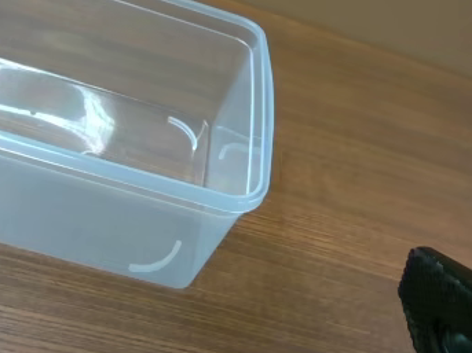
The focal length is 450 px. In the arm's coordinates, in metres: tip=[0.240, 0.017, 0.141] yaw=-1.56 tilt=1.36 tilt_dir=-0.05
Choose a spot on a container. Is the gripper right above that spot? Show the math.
Container: pixel (8, 96)
Where the gripper would land: below the picture
Error right in the picture ≈ -0.105 m
Error up in the picture ≈ 0.224 m
Picture right, in the arm's axes = (cos(yaw), sin(yaw)) = (cos(-1.56), sin(-1.56)) = (0.011, -1.000)
Picture up, in the arm's axes = (-sin(yaw), cos(yaw)) = (1.000, 0.011)
Move = error right × picture right + error up × picture up = -0.105 × (0.011, -1.000) + 0.224 × (1.000, 0.011) = (0.223, 0.107) m
Goal = tip + move = (0.240, 0.017) + (0.223, 0.107) = (0.463, 0.124) m
Length of the move = √(0.223² + 0.107²) = 0.247 m
Lined up (within 0.02 m)? 0.247 ≥ 0.02, so no
